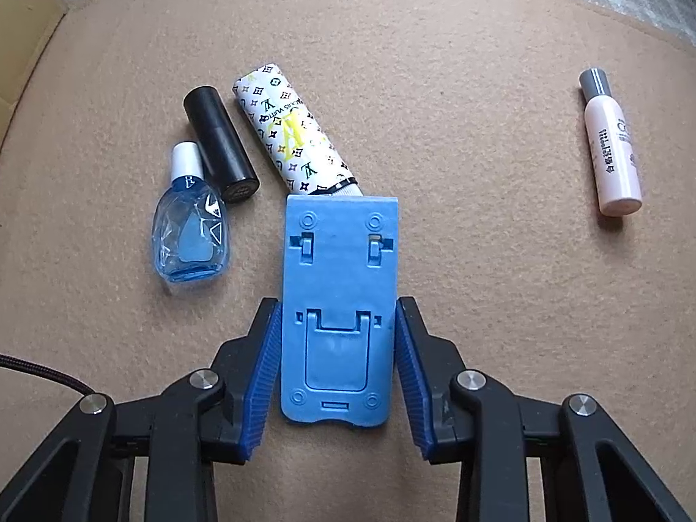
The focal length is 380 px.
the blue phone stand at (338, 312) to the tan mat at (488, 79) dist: 12.7 cm
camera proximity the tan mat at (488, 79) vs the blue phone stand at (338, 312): the blue phone stand
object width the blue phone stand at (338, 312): 3.6 cm
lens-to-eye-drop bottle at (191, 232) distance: 13.2 cm
